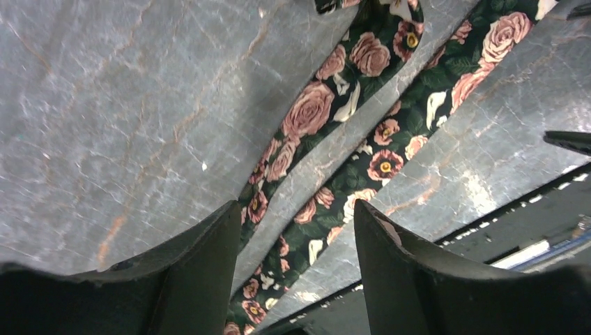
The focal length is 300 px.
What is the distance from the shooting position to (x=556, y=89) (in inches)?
7.56

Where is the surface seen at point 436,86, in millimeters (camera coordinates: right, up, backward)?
(83, 50, -182)

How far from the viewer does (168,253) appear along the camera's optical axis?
0.082 metres

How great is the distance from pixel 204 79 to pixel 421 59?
0.436ft

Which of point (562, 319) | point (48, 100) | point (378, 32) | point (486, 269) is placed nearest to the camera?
point (562, 319)

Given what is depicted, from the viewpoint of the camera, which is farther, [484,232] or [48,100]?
[484,232]

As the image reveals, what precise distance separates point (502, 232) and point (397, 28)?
0.632 ft

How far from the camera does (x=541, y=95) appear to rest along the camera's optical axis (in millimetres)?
194

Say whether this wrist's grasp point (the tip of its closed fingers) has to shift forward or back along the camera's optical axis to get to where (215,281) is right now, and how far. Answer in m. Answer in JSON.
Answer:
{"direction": "back", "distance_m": 0.049}

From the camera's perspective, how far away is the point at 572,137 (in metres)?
0.161

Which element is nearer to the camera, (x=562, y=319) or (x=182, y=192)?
(x=562, y=319)

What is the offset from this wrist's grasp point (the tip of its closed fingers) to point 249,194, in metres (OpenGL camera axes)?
(-0.033, 0.001, -0.057)

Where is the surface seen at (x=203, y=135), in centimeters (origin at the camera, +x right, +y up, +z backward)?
(-6.4, 2.2, -20.0)

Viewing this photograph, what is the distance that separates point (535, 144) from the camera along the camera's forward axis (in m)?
0.209

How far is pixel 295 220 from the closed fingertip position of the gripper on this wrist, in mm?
81

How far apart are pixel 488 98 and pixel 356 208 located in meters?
0.128

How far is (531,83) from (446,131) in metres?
0.058

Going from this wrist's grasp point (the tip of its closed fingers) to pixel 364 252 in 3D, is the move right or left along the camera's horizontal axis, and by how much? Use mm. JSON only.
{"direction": "right", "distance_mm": 28}

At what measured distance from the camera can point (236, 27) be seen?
0.563 ft

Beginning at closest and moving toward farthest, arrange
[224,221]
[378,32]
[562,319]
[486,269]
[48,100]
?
1. [562,319]
2. [486,269]
3. [224,221]
4. [378,32]
5. [48,100]

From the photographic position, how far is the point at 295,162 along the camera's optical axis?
0.610 ft

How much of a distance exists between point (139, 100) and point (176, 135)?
0.030 meters

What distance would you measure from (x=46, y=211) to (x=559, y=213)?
15.59 inches

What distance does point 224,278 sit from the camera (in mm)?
112

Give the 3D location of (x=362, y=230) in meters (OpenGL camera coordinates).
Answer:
(0.026, -0.026, -0.125)

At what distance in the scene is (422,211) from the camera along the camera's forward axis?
0.761 ft

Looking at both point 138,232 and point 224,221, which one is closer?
point 224,221
